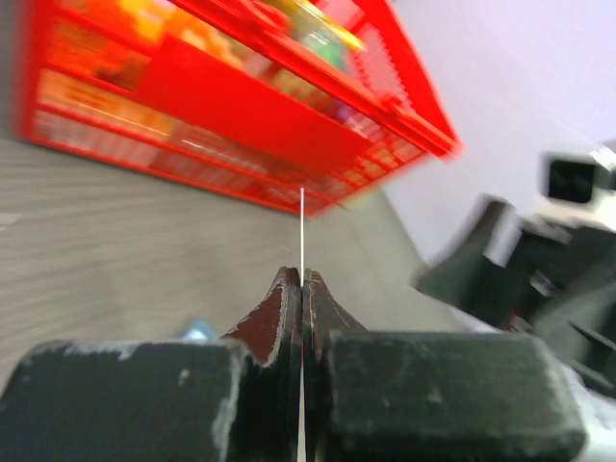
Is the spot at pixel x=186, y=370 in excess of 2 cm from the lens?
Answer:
Yes.
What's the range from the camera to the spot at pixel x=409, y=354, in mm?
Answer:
That's 33 mm.
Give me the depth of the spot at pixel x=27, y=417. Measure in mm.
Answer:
Somewhere near 30 mm.
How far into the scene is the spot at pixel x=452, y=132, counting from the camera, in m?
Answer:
Roughly 0.457 m from the viewpoint.
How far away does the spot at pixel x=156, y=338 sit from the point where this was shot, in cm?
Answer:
Its depth is about 34.7 cm.
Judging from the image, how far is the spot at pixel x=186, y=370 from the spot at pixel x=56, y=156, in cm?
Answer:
About 41.8 cm apart.
